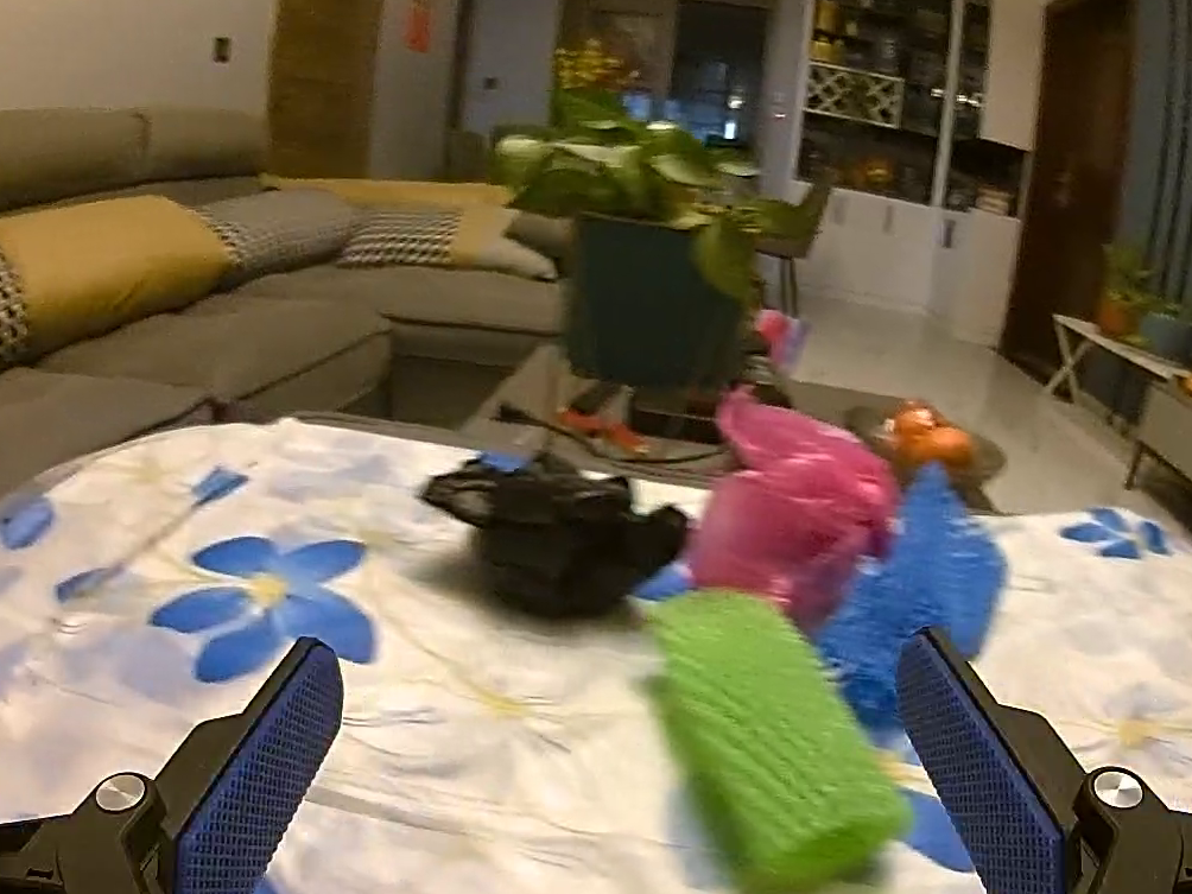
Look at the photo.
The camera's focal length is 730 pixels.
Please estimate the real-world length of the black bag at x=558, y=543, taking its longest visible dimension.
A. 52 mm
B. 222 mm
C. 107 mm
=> C
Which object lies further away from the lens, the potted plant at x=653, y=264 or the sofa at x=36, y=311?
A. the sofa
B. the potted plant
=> A
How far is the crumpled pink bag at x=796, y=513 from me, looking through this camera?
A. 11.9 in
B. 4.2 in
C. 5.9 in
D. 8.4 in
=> A
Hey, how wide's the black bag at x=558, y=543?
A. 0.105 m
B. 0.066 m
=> B
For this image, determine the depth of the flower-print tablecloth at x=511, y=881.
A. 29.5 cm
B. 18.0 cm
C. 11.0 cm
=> B
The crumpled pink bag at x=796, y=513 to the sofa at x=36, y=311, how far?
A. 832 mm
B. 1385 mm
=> B
